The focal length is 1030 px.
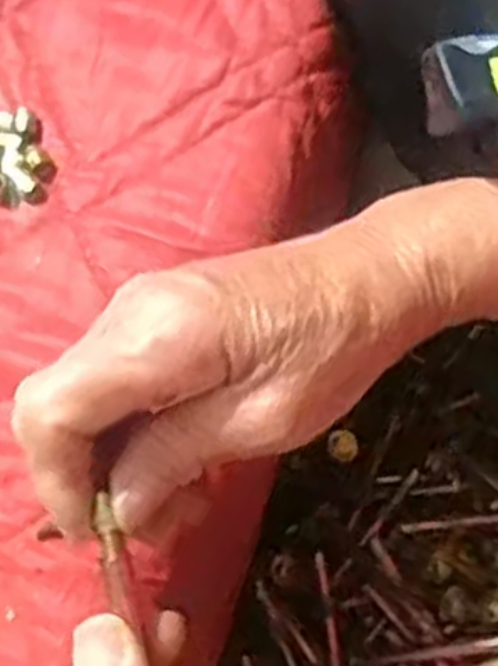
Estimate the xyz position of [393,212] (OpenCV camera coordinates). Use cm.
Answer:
(4.6, -3.8, 32.3)

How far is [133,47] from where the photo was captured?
1.484ft

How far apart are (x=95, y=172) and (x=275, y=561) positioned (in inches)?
12.09

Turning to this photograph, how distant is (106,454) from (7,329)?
5.85 inches

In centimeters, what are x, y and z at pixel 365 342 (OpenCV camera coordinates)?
(3.4, 0.2, 29.6)

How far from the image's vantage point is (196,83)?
443mm

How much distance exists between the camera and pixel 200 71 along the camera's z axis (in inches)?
17.51

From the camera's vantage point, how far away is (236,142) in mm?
439

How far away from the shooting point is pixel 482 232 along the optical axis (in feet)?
1.011

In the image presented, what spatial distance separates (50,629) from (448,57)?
0.250 m

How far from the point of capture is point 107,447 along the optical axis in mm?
295

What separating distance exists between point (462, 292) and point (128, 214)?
0.175m

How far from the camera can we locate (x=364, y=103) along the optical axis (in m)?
0.457

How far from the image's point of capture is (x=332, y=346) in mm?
290

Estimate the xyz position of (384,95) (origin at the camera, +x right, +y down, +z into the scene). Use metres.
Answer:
(0.061, -0.107, 0.458)

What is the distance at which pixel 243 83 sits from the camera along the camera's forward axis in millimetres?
442
